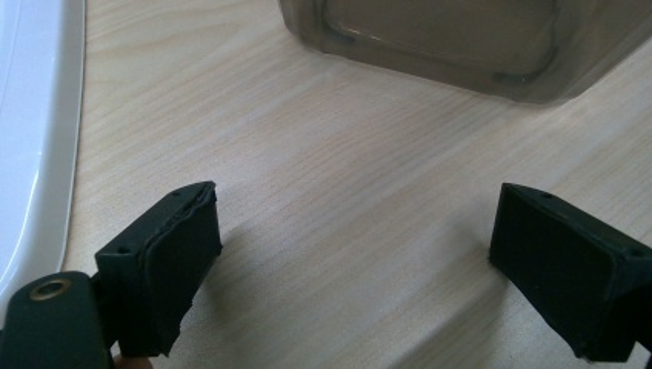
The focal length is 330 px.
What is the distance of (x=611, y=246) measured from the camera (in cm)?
6.1

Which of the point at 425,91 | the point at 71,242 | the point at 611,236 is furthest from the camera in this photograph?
the point at 425,91

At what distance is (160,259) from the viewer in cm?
6.4

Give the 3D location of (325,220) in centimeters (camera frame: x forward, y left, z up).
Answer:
(11.0, 0.0, -1.2)

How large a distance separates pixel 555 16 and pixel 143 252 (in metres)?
0.184

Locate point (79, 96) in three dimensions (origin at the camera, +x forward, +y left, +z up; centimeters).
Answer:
(13.2, 9.8, 3.5)

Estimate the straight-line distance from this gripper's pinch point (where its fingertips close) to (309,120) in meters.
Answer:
0.038

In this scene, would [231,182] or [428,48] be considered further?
[428,48]

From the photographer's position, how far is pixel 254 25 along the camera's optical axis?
0.151 metres

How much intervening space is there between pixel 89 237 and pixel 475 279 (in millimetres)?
123

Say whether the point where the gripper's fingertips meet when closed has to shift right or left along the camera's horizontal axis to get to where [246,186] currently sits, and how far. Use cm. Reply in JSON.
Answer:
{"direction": "left", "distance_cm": 3.7}

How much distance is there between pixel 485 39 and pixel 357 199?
9.5cm

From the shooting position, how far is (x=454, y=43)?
143 millimetres

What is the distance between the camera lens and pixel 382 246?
10.6 centimetres

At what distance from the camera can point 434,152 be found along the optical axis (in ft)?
0.399

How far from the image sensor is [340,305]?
0.323ft

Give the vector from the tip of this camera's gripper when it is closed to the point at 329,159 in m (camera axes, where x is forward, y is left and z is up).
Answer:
(0.007, 0.008, 0.017)

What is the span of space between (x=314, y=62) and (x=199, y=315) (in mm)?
105

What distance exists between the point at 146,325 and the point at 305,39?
0.126 m

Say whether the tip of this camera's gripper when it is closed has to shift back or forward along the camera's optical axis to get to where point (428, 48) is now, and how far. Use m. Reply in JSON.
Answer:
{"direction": "forward", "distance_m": 0.029}

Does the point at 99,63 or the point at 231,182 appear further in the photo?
the point at 99,63

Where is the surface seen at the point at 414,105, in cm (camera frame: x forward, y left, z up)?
(13.1, -3.5, 3.1)

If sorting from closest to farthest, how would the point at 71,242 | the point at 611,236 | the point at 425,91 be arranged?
the point at 611,236
the point at 71,242
the point at 425,91

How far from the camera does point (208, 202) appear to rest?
0.272ft

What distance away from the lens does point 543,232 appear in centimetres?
7.5

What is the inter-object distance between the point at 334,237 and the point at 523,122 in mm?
87

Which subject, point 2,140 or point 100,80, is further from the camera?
point 100,80
